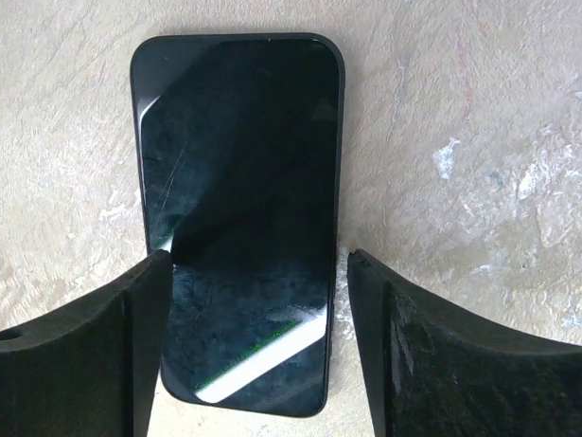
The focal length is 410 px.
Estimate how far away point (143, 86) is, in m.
0.14
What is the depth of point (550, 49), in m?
0.12
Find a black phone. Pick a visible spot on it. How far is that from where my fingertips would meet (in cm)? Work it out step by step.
Where the fingertips would meet: at (260, 258), depth ≈ 15.0 cm
Black phone: at (239, 191), depth ≈ 14.4 cm
Ahead = object depth - fingertip depth = 14.4 - 15.0 = -0.6 cm
Right of the fingertips ≈ -0.7 cm
Down from the fingertips ≈ -2.4 cm
Straight-line distance = √(ahead² + right² + down²) = √((-0.6)² + (-0.7)² + (-2.4)²) = 2.6 cm
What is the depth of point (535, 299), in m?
0.15
